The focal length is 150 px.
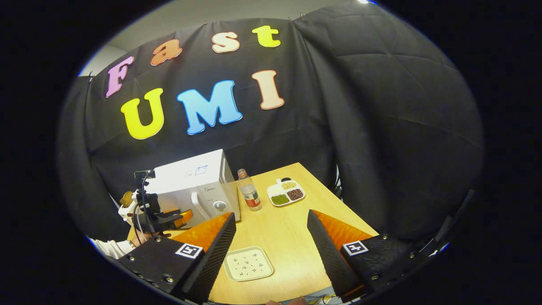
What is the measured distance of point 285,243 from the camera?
0.37 meters

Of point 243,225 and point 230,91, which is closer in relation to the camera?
point 243,225

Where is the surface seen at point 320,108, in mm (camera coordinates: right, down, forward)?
(313, -319, 839)

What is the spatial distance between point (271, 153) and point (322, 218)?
0.77m

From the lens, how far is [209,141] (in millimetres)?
766

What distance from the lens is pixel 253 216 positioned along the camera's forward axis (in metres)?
0.52

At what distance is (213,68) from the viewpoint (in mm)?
649

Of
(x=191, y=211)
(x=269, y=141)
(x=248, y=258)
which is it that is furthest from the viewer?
(x=269, y=141)

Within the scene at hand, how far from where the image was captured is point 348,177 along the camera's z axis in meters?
0.74

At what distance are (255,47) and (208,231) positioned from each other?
1035 millimetres

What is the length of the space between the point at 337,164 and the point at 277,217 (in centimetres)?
54.0

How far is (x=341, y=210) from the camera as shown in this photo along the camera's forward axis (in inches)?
17.57

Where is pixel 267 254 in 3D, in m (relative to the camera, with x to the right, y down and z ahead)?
(-0.010, 0.360, 0.341)

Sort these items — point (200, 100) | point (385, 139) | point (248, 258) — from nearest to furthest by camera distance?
point (248, 258), point (385, 139), point (200, 100)

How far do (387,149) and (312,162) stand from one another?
1.701ft

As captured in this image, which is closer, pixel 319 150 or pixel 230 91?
pixel 230 91

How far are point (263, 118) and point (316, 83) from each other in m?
0.44

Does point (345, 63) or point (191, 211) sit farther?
point (345, 63)

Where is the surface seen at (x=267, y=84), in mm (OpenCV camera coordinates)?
(-23, -467, 776)

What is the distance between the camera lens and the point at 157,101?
1.923 ft

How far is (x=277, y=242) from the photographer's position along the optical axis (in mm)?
381

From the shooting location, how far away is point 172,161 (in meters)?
0.72

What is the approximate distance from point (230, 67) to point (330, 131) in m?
0.75
